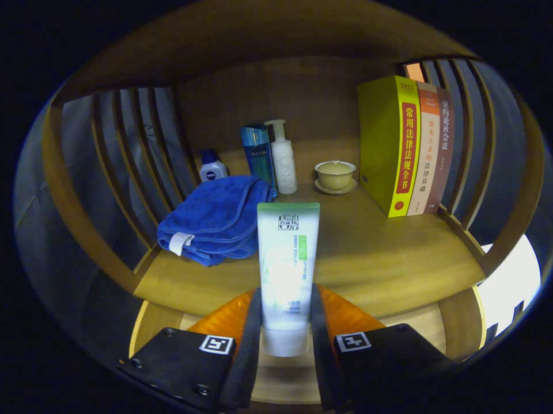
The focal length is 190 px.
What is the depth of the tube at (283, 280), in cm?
12.2
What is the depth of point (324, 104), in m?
0.32
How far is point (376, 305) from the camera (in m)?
0.17
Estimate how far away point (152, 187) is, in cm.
27.7
